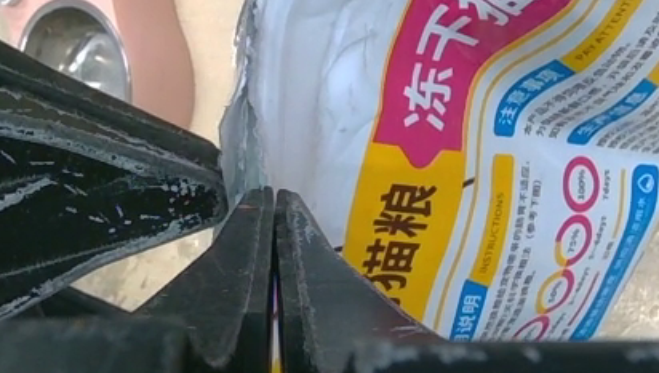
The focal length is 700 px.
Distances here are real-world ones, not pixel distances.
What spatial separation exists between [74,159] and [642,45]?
15.8 centimetres

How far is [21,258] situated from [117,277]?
1.572 feet

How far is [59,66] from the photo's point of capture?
545 mm

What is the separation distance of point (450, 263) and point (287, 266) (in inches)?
4.04

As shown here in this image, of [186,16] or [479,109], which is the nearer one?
[479,109]

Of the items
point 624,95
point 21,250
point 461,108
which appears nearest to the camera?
point 21,250

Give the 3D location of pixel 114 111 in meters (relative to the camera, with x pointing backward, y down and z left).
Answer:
(-0.131, -0.015, 0.042)

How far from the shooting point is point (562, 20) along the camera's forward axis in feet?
0.589

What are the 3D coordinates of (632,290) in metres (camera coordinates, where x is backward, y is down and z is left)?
(-0.383, 0.054, -0.159)

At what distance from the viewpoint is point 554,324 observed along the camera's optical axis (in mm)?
228

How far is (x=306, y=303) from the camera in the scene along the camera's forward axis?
0.289 ft

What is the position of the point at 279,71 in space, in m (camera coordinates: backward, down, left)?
(-0.141, -0.024, 0.011)

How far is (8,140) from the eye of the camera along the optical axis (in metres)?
0.116

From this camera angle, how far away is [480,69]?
17.7 cm

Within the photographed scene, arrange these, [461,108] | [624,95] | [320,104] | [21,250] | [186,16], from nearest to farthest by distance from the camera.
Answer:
[21,250]
[320,104]
[461,108]
[624,95]
[186,16]

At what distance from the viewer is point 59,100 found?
0.125 m

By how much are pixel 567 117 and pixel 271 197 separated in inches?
4.25

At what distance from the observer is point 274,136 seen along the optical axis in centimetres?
14.5

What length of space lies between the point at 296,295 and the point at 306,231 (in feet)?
0.091

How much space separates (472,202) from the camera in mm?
193

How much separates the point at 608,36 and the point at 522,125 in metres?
0.033

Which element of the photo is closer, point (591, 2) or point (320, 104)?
point (320, 104)

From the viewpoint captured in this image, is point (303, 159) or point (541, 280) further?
point (541, 280)
